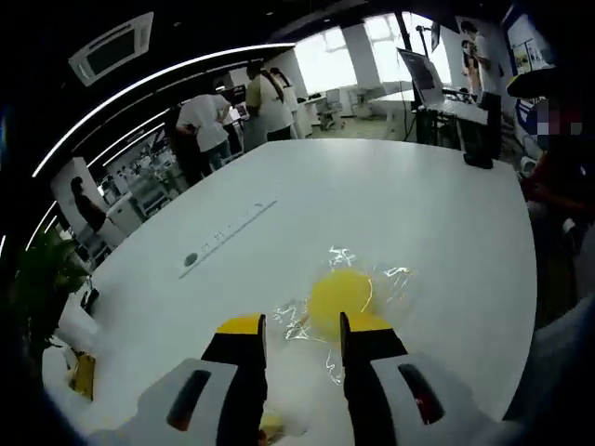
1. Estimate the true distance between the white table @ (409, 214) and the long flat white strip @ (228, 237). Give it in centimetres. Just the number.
37.5
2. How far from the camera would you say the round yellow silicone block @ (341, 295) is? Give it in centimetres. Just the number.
20.0
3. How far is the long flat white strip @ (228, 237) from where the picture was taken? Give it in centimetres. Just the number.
41.8
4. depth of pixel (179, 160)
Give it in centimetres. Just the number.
226.1
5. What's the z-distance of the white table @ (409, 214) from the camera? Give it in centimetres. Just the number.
31.6
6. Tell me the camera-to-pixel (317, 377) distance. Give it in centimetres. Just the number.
16.4
